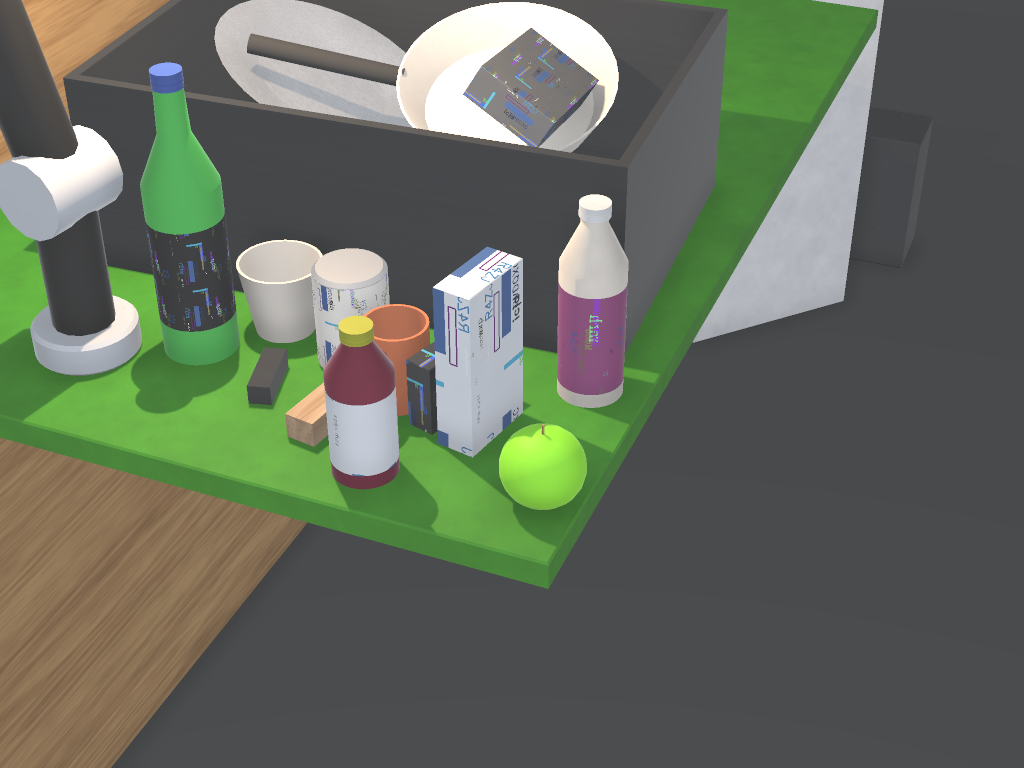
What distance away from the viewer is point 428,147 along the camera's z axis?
1560 mm

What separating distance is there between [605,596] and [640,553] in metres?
0.128

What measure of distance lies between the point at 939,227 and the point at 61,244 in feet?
8.651

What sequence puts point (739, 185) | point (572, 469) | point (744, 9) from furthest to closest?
point (744, 9), point (739, 185), point (572, 469)

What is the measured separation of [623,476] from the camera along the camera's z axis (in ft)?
9.856

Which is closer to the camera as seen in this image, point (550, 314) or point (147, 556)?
point (550, 314)

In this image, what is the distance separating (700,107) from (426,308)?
379mm

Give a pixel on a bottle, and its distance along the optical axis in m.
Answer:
(361, 408), 1.412 m

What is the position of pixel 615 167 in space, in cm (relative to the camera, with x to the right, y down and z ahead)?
(9.6, -20.0, 150.3)

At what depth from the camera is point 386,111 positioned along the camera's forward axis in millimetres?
1862

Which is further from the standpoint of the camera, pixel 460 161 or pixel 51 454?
pixel 51 454

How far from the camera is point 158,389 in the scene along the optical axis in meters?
1.592

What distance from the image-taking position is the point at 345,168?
1606mm

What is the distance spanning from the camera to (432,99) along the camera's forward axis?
179.9 cm

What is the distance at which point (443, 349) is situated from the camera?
1.451 m

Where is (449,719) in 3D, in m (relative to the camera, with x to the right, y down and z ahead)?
(-0.096, 0.517, 2.510)

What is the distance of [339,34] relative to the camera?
1.923m

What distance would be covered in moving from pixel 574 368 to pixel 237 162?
1.345ft
